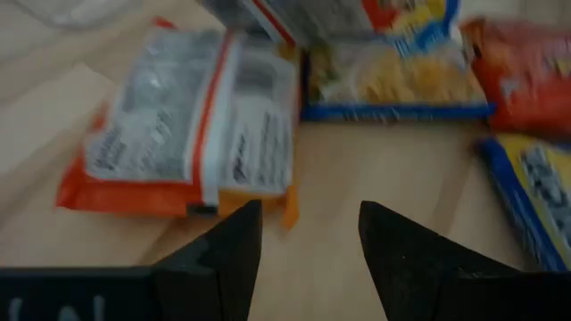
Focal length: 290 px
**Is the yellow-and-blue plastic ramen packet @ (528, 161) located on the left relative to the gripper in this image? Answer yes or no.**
no

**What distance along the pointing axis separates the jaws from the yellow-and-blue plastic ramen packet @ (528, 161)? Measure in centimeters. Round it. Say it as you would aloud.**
eight centimetres

